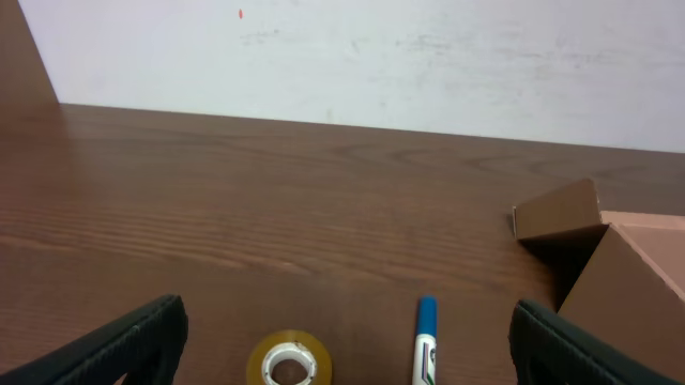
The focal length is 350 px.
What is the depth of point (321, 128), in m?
0.590
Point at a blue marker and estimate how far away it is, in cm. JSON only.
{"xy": [426, 325], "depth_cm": 26.2}
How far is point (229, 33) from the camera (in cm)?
53.5
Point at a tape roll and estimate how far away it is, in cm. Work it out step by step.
Position in the image: (289, 343)
Edges: (249, 357), (330, 357)
Size in pixels = 330 - 249 = 81 px
Real size ~ 5.4 cm
Distance from the camera = focal length * real size / size in pixels = 350 * 5.4 / 81 = 23.3 cm
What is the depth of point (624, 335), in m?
0.212
